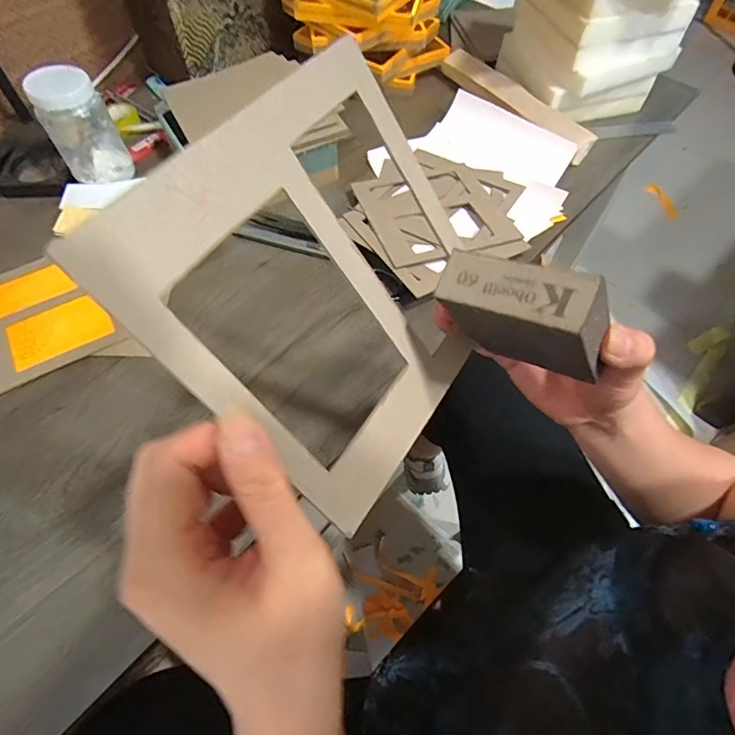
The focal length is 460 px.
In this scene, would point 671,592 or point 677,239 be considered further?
point 677,239

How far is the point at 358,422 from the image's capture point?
47.3cm

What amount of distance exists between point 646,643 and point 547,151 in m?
0.609

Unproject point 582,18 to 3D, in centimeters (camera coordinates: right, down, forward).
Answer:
(27.3, -44.3, 58.6)

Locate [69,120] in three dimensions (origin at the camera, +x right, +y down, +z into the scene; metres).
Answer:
(-0.364, -0.302, 0.565)

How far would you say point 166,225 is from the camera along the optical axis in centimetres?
16.5

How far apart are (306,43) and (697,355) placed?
1.225m

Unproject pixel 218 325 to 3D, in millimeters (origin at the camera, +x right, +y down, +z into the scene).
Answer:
(-171, -48, 531)

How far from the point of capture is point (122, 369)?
49.4cm

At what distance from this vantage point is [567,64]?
2.072 ft

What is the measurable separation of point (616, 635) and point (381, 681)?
28.4 centimetres

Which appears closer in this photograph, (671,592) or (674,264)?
(671,592)

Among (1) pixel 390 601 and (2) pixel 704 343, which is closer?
(1) pixel 390 601

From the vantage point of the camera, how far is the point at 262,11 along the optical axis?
0.699 meters

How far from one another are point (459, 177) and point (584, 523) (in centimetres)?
46.9

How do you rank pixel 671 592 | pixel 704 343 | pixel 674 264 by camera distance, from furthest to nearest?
1. pixel 674 264
2. pixel 704 343
3. pixel 671 592

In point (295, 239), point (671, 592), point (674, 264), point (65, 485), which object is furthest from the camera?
point (674, 264)

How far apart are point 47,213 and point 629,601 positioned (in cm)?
74.6

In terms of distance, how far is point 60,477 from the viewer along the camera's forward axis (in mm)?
440

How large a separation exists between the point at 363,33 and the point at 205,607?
0.746 metres

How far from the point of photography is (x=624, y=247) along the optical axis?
1597 millimetres

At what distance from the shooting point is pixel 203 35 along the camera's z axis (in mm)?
667

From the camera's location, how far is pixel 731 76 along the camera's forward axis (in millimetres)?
1965
